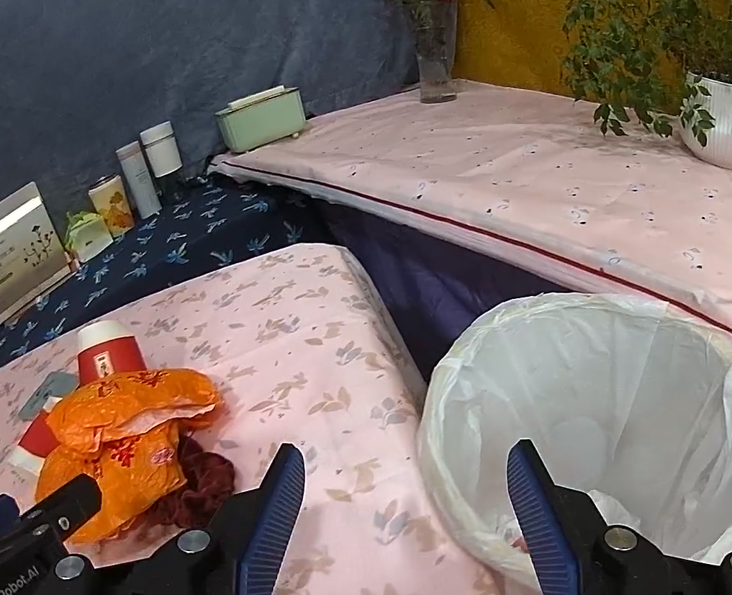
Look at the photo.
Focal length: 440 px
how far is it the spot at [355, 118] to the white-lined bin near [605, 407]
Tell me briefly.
It comes to 893 mm.
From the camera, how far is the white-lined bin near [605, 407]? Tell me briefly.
About 375 mm.
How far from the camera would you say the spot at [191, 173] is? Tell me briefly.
It's about 1062 mm away.
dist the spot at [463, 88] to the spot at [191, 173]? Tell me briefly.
778 mm
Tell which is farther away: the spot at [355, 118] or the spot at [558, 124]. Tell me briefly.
The spot at [355, 118], it's more distant.
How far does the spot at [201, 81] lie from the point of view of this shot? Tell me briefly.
Around 965 mm.
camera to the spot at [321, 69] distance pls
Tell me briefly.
Approximately 1108 mm.
